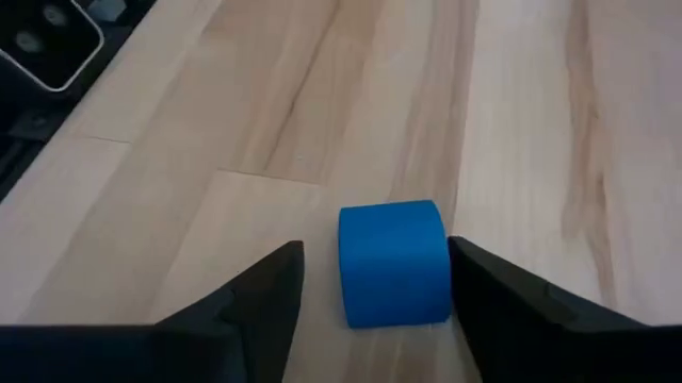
(1) What distance separates the blue block at (391,261) from the camera (mm)?
Solution: Roughly 90 millimeters from the viewpoint.
